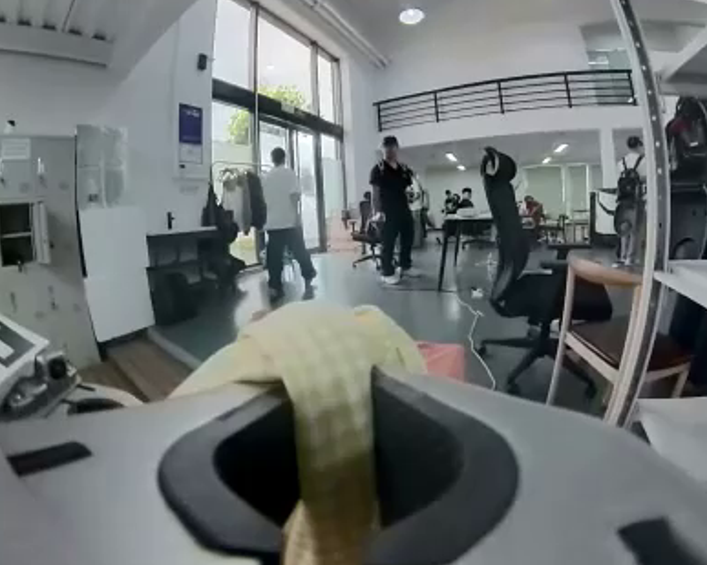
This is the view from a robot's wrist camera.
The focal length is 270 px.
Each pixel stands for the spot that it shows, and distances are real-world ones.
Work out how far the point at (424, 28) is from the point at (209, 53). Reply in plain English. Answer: ~5.49 meters
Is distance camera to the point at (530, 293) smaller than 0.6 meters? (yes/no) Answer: no
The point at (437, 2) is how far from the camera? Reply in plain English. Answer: The camera is 4.09 meters from the point at (437, 2).
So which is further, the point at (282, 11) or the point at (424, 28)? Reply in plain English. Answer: That's the point at (424, 28).
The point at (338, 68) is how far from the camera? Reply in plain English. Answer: Around 5.10 meters.
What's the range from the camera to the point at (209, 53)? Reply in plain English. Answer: 2.42 meters, roughly.
